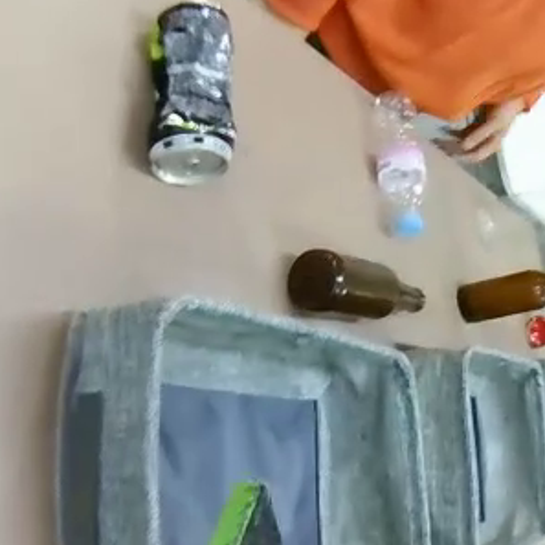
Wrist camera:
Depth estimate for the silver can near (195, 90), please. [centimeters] The range from the camera to the silver can near (195, 90) is 43.6 centimeters.
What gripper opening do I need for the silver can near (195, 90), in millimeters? The silver can near (195, 90) is approximately 55 millimeters in width.
